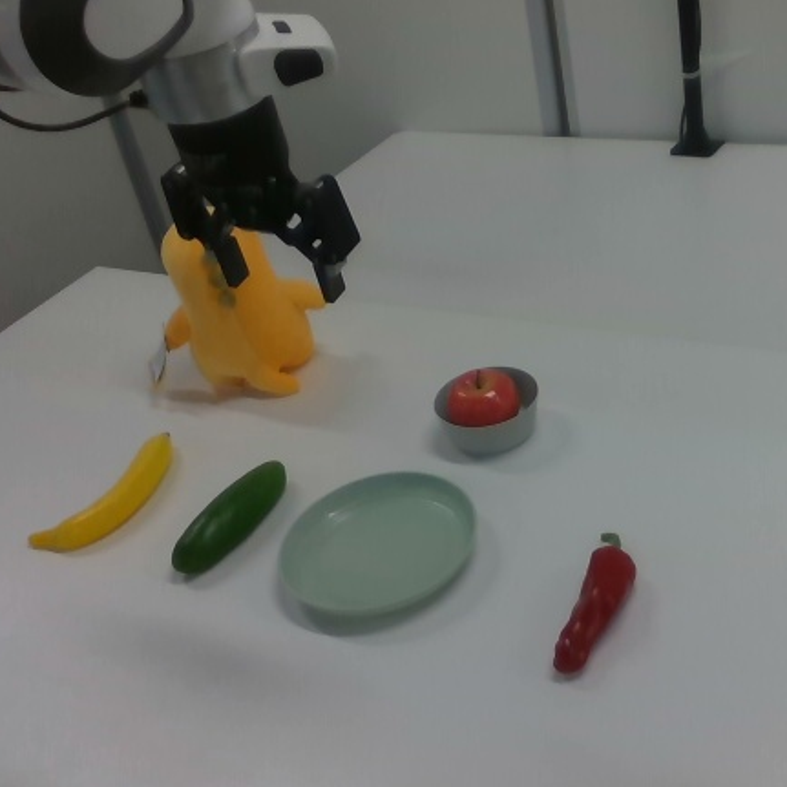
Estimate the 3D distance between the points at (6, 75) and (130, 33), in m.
0.077
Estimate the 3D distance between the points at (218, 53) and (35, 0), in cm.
13.2
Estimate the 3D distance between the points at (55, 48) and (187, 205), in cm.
24.0
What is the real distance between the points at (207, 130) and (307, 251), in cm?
11.4
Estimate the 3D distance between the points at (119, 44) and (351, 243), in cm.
23.5
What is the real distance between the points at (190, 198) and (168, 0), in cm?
21.2
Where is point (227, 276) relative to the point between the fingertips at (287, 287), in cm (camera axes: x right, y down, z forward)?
-4.9, -0.9, 0.2
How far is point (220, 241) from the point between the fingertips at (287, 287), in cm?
6.3
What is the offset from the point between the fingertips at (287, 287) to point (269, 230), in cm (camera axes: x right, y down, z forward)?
-0.1, -3.8, -5.5
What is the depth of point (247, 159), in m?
0.769
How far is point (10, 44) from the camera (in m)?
0.614
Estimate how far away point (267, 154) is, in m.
0.778
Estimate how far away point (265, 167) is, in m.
0.780
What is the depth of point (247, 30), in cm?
72.9
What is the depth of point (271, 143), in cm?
77.9
